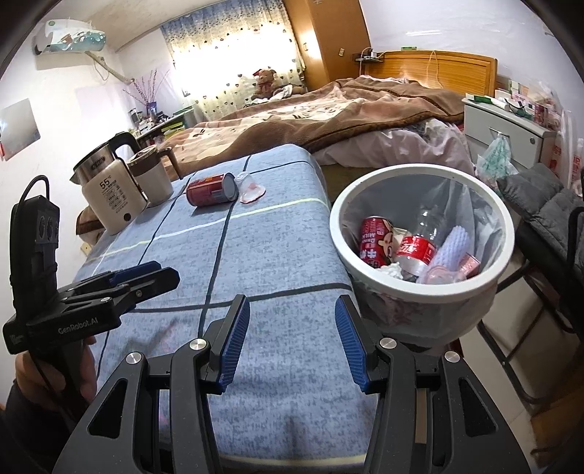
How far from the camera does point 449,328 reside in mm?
195

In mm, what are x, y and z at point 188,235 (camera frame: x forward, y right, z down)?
(332, -161, -15)

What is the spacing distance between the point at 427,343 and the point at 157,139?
2.882m

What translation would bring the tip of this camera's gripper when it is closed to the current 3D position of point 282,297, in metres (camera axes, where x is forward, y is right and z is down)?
(0.081, -0.009, 0.013)

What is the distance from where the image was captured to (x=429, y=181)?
297mm

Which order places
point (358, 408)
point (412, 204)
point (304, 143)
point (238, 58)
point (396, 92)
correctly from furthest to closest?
point (238, 58)
point (396, 92)
point (304, 143)
point (412, 204)
point (358, 408)

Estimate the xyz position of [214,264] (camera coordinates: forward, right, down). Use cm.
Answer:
(26.8, -9.4, 2.4)

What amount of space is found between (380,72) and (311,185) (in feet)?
6.427

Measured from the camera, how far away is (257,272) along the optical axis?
242 millimetres

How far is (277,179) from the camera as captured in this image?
15.44 inches

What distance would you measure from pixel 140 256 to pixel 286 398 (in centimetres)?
33.3

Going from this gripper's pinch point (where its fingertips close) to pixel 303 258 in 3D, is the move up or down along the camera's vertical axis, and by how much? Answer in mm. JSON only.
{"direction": "up", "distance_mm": 22}

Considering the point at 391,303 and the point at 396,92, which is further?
the point at 396,92

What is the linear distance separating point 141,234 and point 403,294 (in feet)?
1.521

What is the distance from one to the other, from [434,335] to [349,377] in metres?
0.132

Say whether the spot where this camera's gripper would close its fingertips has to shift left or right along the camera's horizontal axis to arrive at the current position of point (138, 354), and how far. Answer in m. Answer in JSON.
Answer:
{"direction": "left", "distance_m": 0.057}

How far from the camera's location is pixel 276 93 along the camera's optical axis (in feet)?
7.211

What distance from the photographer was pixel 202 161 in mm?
691

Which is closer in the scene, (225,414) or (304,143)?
(225,414)

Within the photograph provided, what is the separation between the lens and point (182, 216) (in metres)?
0.389

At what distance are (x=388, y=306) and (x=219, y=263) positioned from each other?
0.200 metres

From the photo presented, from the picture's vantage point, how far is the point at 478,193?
230 millimetres

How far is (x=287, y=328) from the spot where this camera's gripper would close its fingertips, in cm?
6.7

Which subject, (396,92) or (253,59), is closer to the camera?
(396,92)

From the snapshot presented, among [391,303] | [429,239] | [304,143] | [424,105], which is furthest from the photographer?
[424,105]

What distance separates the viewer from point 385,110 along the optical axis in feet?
2.475

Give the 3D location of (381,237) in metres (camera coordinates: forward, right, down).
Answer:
(0.294, 0.125, -0.010)
